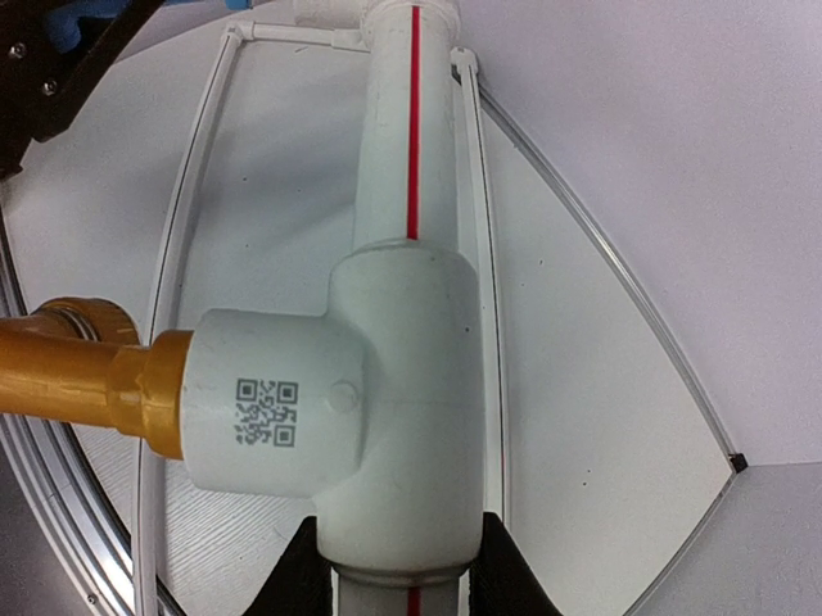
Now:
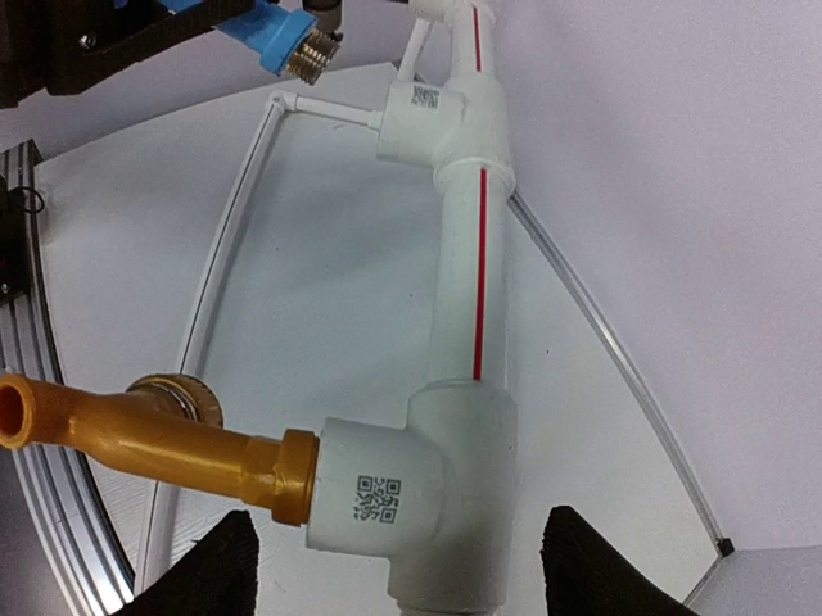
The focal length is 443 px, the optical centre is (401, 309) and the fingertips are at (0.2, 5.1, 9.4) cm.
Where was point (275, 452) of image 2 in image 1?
[142, 360]
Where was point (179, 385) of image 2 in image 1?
[79, 306]
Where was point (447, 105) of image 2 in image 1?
out of view
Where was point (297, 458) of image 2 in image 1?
[166, 365]
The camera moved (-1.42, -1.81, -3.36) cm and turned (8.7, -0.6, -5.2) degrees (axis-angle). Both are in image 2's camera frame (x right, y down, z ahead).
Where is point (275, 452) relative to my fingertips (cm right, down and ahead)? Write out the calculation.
In image 1: (142, 360)
Lens distortion: too large to triangulate
Depth ≈ 10.6 cm
Right of the camera ≈ -3.2 cm
Down from the camera ≈ 3.6 cm
From the fingertips = (right, down, depth) - fingertips = (-3.2, 3.6, 10.6) - (0.2, 5.1, 9.4) = (-3.4, -1.5, 1.2) cm
Between the fingers? no
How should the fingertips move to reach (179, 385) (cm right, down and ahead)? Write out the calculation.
In image 1: (79, 306)
Lens distortion: too large to triangulate
Depth ≈ 14.4 cm
Right of the camera ≈ -8.0 cm
Down from the camera ≈ 2.7 cm
From the fingertips = (right, down, depth) - fingertips = (-8.0, 2.7, 14.4) - (0.2, 5.1, 9.4) = (-8.2, -2.4, 5.0) cm
Between the fingers? no
